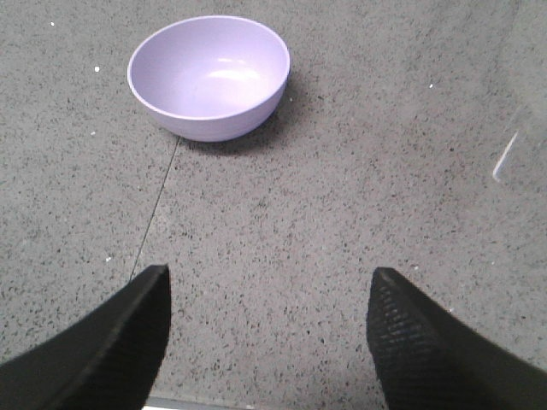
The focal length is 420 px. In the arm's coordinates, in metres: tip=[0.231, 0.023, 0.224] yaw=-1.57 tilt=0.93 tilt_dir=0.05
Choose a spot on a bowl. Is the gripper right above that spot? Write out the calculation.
Bowl: at (209, 74)
Going straight down, the gripper lands at: (286, 384)
Gap right in the picture ≈ -0.069 m
Gap up in the picture ≈ 0.270 m
Picture right, in the arm's axes = (cos(yaw), sin(yaw)) = (cos(-1.57), sin(-1.57)) = (0.001, -1.000)
Picture up, in the arm's axes = (-sin(yaw), cos(yaw)) = (1.000, 0.001)
Move = gap right · picture right + gap up · picture up = -0.069 · (0.001, -1.000) + 0.270 · (1.000, 0.001) = (0.270, 0.069) m
Target = tip + move = (0.231, 0.023) + (0.270, 0.069) = (0.501, 0.092) m
Length of the move = √(0.270² + 0.069²) = 0.279 m
Lined up (within 0.02 m)? 0.279 ≥ 0.02, so no
